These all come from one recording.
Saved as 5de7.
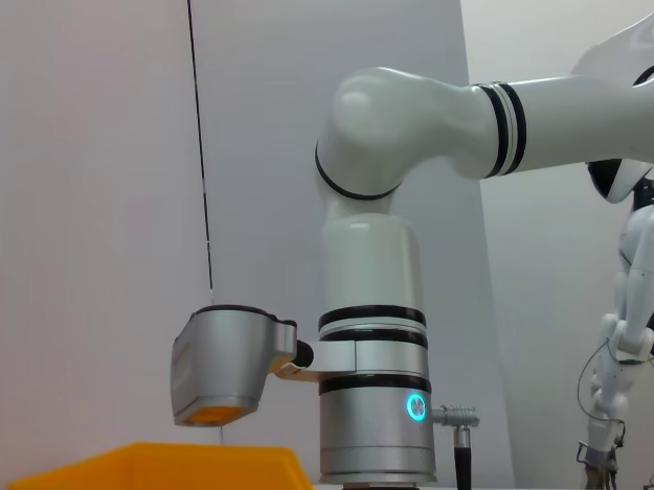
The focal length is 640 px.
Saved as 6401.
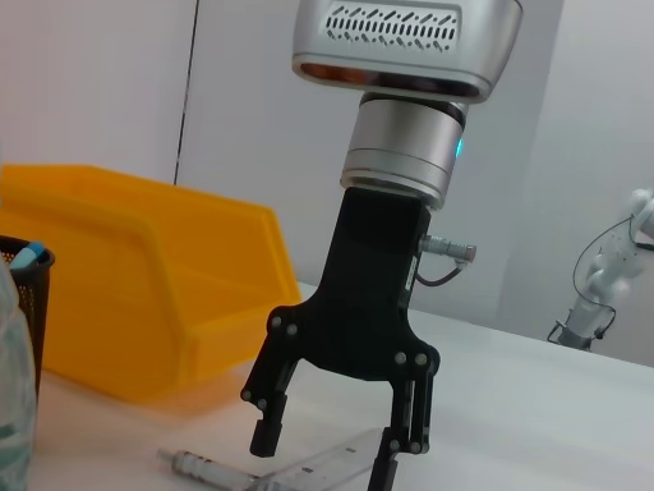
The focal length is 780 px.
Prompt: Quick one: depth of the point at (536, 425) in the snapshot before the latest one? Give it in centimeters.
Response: I'd say 249.7 cm.

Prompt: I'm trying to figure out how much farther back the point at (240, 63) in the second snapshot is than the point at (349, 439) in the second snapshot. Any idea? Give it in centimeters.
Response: About 42.7 cm further away.

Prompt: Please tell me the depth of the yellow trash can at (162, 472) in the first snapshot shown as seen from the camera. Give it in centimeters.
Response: I'd estimate 59.1 cm.

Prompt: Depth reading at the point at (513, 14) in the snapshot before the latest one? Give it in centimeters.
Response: That's 241.7 cm.

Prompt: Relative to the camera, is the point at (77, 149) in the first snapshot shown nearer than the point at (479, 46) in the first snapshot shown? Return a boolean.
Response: True

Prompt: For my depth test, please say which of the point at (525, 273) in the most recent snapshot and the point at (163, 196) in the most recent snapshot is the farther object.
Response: That would be the point at (525, 273) in the most recent snapshot.

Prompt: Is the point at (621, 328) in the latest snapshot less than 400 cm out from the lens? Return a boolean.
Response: True

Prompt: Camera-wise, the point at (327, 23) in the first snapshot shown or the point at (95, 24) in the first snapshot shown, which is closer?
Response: Looks like the point at (95, 24) in the first snapshot shown.

